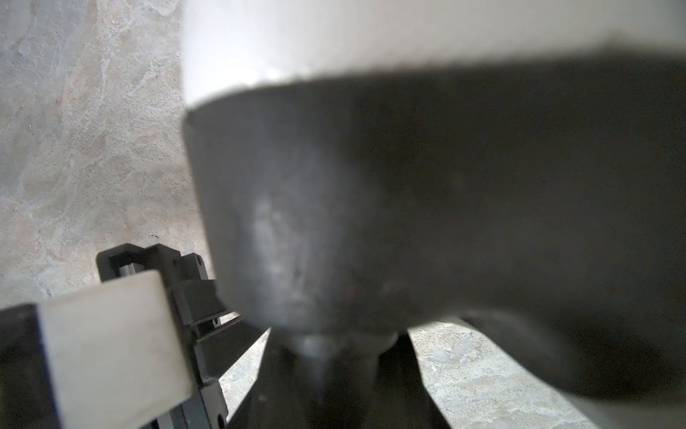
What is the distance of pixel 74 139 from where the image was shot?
11.03 inches

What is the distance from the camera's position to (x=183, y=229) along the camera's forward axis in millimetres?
273

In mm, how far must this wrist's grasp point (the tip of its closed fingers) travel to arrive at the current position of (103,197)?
338

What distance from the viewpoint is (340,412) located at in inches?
1.85

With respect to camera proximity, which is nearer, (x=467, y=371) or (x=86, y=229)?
(x=467, y=371)

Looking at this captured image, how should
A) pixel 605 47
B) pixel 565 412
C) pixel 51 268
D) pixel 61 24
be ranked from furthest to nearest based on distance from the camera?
pixel 51 268
pixel 61 24
pixel 565 412
pixel 605 47

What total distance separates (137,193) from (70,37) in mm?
175

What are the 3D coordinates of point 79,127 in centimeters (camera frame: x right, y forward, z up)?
(-28.9, 27.8, 11.3)

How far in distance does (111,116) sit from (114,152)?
3.7cm

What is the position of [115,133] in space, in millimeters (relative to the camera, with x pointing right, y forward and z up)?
(-242, 272, 104)

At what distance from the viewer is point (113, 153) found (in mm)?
275

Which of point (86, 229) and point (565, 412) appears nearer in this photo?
point (565, 412)

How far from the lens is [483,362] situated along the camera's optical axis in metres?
0.245

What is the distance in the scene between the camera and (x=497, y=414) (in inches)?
9.79

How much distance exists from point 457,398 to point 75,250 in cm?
47.2

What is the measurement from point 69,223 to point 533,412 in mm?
558

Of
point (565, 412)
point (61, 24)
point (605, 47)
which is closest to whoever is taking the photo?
point (605, 47)

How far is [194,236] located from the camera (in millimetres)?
272

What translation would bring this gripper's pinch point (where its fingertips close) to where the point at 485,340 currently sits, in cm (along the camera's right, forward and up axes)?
(15.8, 14.8, -5.3)

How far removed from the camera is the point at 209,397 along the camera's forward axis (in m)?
0.119

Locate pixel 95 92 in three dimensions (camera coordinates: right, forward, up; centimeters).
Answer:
(-26.4, 27.1, 14.6)

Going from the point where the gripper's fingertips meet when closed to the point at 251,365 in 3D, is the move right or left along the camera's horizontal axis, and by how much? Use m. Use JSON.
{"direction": "left", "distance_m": 0.091}

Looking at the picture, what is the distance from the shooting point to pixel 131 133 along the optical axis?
0.270 metres

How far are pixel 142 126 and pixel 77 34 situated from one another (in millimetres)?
118

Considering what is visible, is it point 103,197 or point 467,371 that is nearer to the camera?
point 467,371

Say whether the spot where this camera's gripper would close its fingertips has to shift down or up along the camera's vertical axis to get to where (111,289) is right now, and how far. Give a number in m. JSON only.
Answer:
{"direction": "up", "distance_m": 0.038}

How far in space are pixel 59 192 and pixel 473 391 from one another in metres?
0.518
